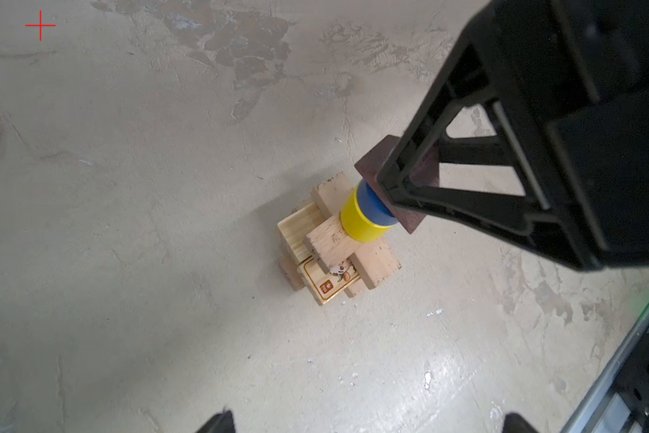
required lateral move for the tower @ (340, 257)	Left
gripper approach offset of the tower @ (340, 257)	10.1 cm
